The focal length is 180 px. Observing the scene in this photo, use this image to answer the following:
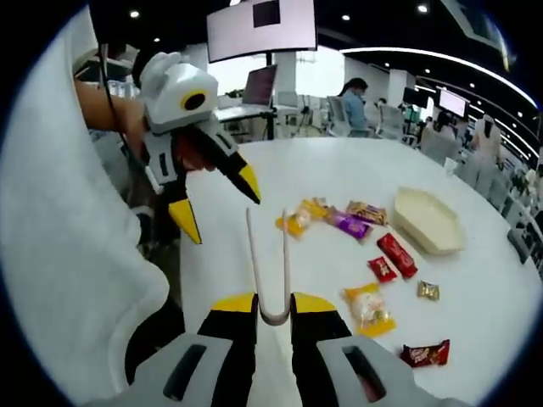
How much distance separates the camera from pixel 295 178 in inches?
16.56

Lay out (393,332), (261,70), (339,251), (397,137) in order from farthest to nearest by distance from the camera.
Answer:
(397,137) > (261,70) > (339,251) > (393,332)

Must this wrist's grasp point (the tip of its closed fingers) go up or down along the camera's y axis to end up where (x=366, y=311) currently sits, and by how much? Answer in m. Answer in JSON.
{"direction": "down", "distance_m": 0.055}

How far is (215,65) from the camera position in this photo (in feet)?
9.731

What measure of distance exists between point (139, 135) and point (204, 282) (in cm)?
19.8

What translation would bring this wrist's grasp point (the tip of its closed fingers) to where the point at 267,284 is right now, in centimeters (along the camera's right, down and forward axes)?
(-2.0, 3.5, 7.8)

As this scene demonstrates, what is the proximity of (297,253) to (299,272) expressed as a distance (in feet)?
0.109

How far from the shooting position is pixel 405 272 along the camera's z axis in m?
0.196

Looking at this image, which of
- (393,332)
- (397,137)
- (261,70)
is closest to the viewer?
(393,332)

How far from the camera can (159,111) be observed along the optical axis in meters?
0.123

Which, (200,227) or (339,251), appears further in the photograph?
(200,227)

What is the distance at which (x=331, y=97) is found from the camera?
180.4cm

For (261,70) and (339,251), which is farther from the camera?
(261,70)

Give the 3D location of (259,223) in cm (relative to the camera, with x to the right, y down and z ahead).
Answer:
(-2.6, 2.2, 29.4)

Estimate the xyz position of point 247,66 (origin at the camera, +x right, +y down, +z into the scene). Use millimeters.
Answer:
(-647, -3376, 3193)

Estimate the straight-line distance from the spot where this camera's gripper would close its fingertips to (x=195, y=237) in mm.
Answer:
99

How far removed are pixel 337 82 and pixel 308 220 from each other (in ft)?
17.897

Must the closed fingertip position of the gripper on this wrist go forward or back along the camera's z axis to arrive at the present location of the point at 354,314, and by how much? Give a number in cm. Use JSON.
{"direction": "forward", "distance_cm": 3.8}

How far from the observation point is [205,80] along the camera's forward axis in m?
0.127

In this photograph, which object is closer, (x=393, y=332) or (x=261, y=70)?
(x=393, y=332)

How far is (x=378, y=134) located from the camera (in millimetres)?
2075

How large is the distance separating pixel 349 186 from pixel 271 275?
0.968 ft

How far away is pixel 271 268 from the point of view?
0.736ft

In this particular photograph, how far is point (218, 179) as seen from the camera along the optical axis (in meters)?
0.419

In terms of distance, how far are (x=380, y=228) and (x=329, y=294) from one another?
168 mm

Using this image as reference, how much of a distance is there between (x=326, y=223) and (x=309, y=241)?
52 millimetres

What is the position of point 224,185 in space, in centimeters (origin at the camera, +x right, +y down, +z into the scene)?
(-11.5, -5.6, 39.6)
